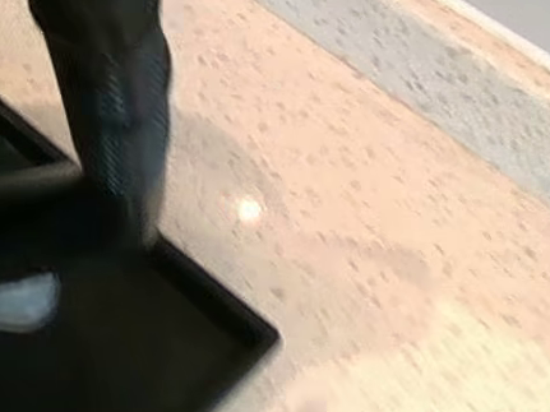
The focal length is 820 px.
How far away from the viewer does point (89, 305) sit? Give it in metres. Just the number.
0.256
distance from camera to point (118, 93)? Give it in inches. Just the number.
5.7
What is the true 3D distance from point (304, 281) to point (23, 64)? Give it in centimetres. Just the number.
13.7
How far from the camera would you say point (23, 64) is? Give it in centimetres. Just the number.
31.1
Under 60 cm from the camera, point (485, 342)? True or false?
true
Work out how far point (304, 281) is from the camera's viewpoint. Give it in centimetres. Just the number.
28.4
